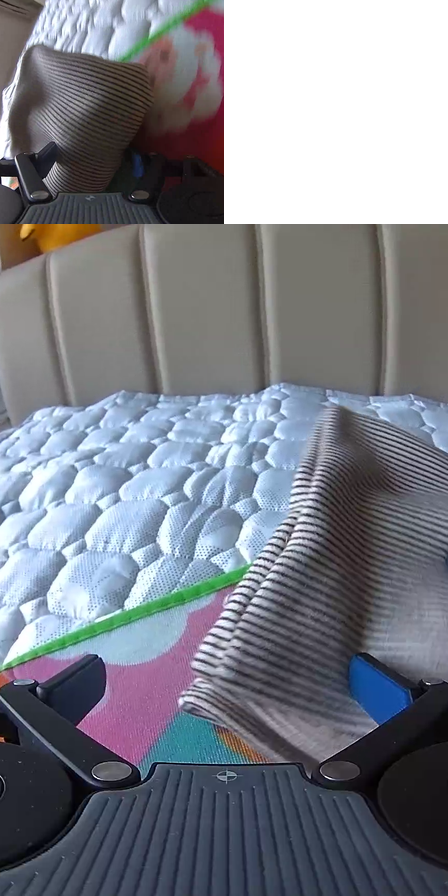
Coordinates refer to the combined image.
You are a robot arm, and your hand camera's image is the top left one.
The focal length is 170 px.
Distance from camera to the garment at x=79, y=110: does it exceed 7.4 centimeters?
Yep.

Kindly provide the distance between the garment at x=79, y=110 and the point at x=84, y=86.
1.8 centimeters.

I want the one farther from the camera, the point at x=84, y=86 or the point at x=20, y=200.
The point at x=84, y=86.

What's the distance from my viewpoint to the point at x=87, y=109?
11.8 centimeters.

depth of the point at x=30, y=180
6.4 centimeters.

